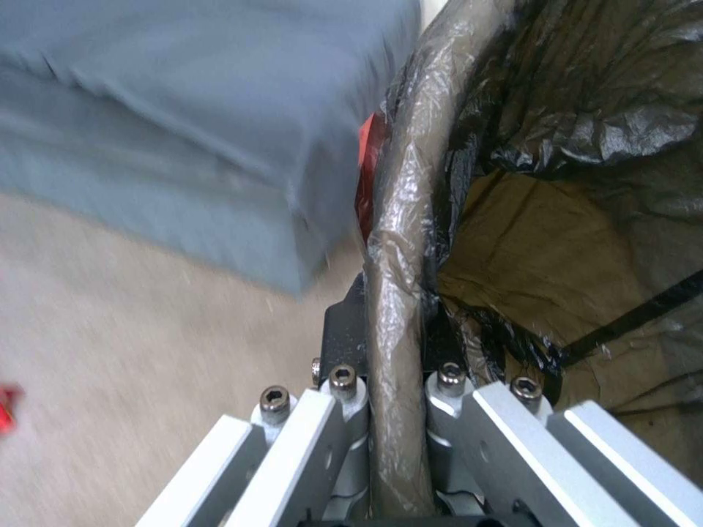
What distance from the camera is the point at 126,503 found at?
1.536ft

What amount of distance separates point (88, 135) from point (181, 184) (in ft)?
0.540

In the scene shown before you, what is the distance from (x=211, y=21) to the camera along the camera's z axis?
0.735 m

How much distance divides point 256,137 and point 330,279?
28.1 centimetres

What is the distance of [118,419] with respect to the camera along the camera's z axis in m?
0.538

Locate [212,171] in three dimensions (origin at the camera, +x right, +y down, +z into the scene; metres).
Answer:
(-0.210, -0.113, 0.553)

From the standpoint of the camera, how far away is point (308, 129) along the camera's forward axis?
48.9 cm

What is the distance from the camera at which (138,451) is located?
0.510m

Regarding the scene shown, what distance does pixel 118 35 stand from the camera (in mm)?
669

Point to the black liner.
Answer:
[585,140]

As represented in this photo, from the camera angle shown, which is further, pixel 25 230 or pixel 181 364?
pixel 25 230

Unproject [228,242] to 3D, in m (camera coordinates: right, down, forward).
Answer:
(-0.226, -0.037, 0.669)

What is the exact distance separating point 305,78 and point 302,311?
0.303 metres

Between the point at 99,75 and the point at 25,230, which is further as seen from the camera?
the point at 25,230

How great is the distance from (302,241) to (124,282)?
38.1 centimetres

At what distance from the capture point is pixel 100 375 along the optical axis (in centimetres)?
58.2

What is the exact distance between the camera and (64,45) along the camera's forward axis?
63.1 centimetres
